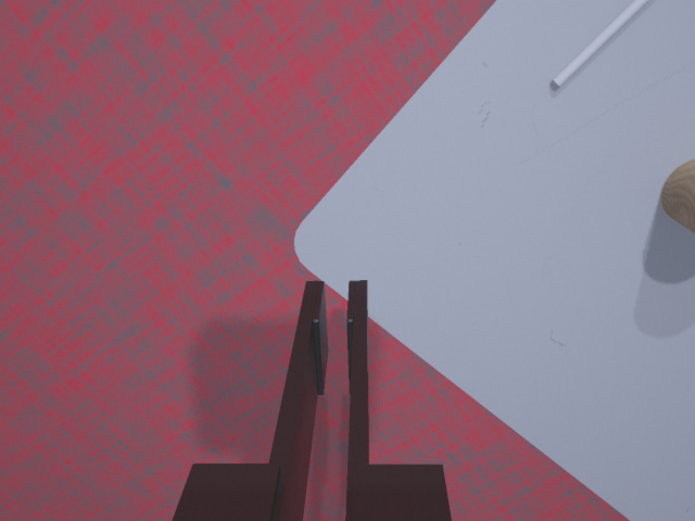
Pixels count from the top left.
Seen from the camera, which is farther off, the spot at pixel (x=338, y=327) or the spot at pixel (x=64, y=26)?
Answer:
the spot at pixel (x=338, y=327)
Seen from the camera, which is farther off, the spot at pixel (x=613, y=66) or the spot at pixel (x=201, y=403)?
Answer:
the spot at pixel (x=201, y=403)
Need depth of the spot at pixel (x=276, y=368) from the camera. (Unit: millimetres)
Answer:
215 mm
